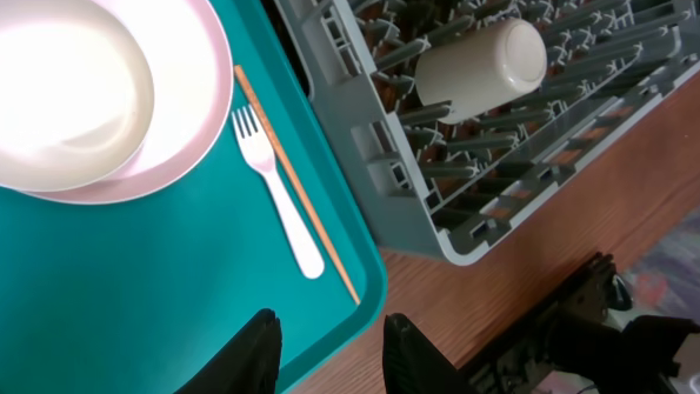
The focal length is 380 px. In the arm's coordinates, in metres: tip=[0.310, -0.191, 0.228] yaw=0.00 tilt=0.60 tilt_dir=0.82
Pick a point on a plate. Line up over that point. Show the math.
Plate: pixel (162, 8)
Where the gripper would land: (206, 225)
Error right in the image ≈ -0.033 m
Error up in the image ≈ 0.163 m
Image right, in the arm's axes = (cos(yaw), sin(yaw)) = (cos(0.00), sin(0.00)) = (1.000, 0.000)
Image up, in the arm's axes = (-sin(yaw), cos(yaw)) = (0.000, 1.000)
Move = error right * image right + error up * image up = -0.033 * (1.000, 0.000) + 0.163 * (0.000, 1.000) = (-0.033, 0.163) m
Target = tip + move = (0.310, -0.191) + (-0.033, 0.163) = (0.277, -0.028) m
Distance to move = sqrt((-0.033)^2 + 0.163^2) = 0.166 m
Lined up already (within 0.02 m)? 0.166 >= 0.02, so no
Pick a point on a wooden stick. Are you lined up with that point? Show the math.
Wooden stick: pixel (239, 68)
Where the gripper would land: (206, 225)
Error right in the image ≈ 0.025 m
Error up in the image ≈ 0.126 m
Image right, in the arm's axes = (cos(yaw), sin(yaw)) = (cos(0.00), sin(0.00)) = (1.000, 0.000)
Image up, in the arm's axes = (-sin(yaw), cos(yaw)) = (0.000, 1.000)
Move = error right * image right + error up * image up = 0.025 * (1.000, 0.000) + 0.126 * (0.000, 1.000) = (0.025, 0.126) m
Target = tip + move = (0.310, -0.191) + (0.025, 0.126) = (0.335, -0.065) m
Distance to move = sqrt(0.025^2 + 0.126^2) = 0.128 m
Lined up (within 0.02 m)? 0.128 >= 0.02, so no
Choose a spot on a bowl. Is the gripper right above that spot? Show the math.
Bowl: pixel (55, 84)
Where the gripper would land: (206, 225)
Error right in the image ≈ -0.099 m
Error up in the image ≈ 0.100 m
Image right, in the arm's axes = (cos(yaw), sin(yaw)) = (cos(0.00), sin(0.00)) = (1.000, 0.000)
Image up, in the arm's axes = (-sin(yaw), cos(yaw)) = (0.000, 1.000)
Move = error right * image right + error up * image up = -0.099 * (1.000, 0.000) + 0.100 * (0.000, 1.000) = (-0.099, 0.100) m
Target = tip + move = (0.310, -0.191) + (-0.099, 0.100) = (0.211, -0.091) m
Distance to move = sqrt((-0.099)^2 + 0.100^2) = 0.141 m
Lined up (within 0.02 m)? 0.141 >= 0.02, so no
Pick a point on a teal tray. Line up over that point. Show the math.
Teal tray: pixel (108, 292)
Where the gripper would land: (206, 225)
Error right in the image ≈ -0.069 m
Error up in the image ≈ -0.047 m
Image right, in the arm's axes = (cos(yaw), sin(yaw)) = (cos(0.00), sin(0.00)) = (1.000, 0.000)
Image up, in the arm's axes = (-sin(yaw), cos(yaw)) = (0.000, 1.000)
Move = error right * image right + error up * image up = -0.069 * (1.000, 0.000) + (-0.047) * (0.000, 1.000) = (-0.069, -0.047) m
Target = tip + move = (0.310, -0.191) + (-0.069, -0.047) = (0.241, -0.238) m
Distance to move = sqrt((-0.069)^2 + (-0.047)^2) = 0.083 m
Lined up already (within 0.02 m)? 0.083 >= 0.02, so no
